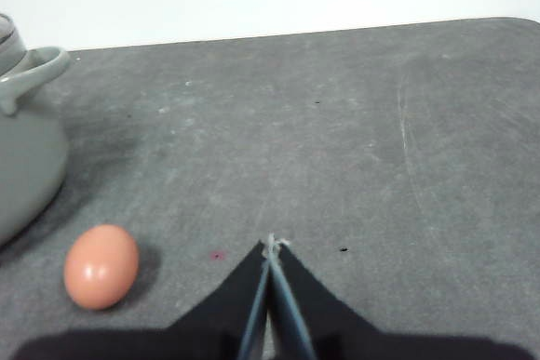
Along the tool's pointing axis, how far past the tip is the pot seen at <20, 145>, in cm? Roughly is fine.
17 centimetres.
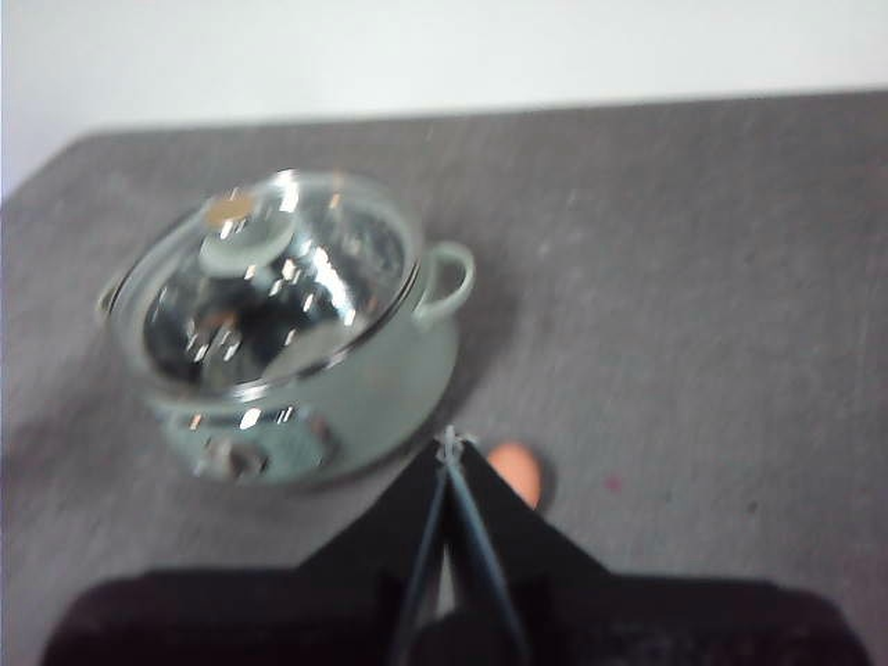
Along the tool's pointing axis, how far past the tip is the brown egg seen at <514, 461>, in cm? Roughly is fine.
25 centimetres.
